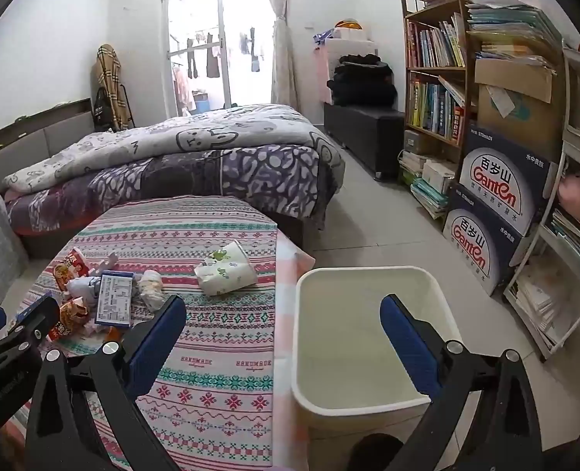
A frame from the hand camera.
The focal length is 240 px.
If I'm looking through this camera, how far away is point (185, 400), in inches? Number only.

7.9

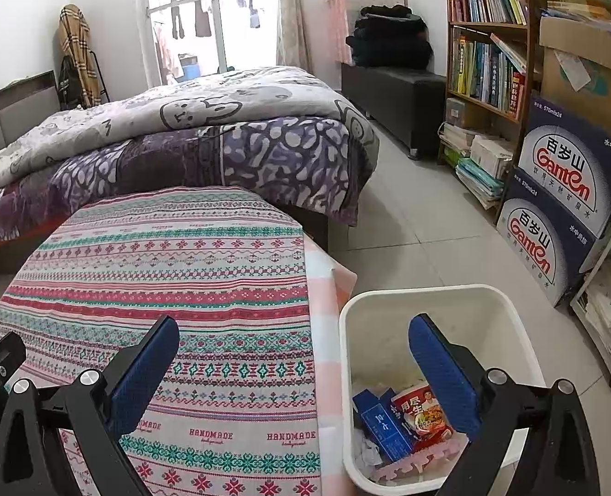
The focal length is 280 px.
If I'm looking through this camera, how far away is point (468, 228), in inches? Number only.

32.8

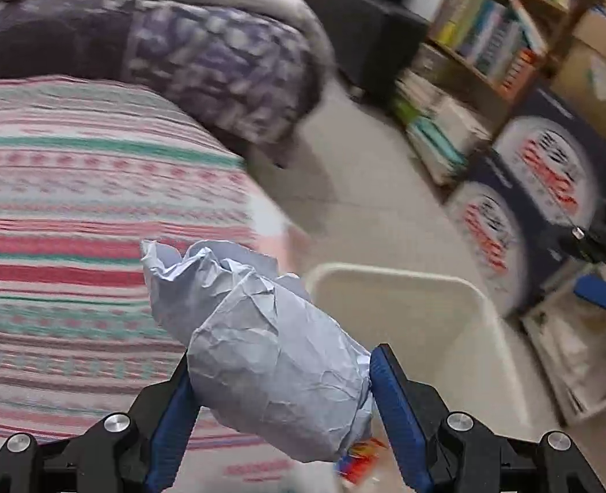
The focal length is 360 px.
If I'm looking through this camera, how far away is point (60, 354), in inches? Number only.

7.2

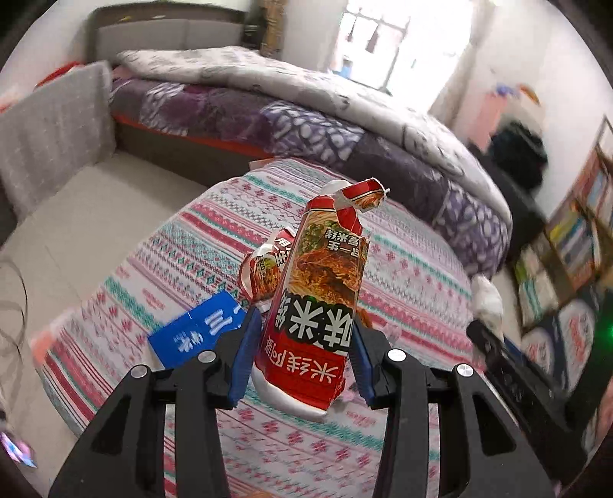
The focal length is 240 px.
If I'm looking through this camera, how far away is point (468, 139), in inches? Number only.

70.3

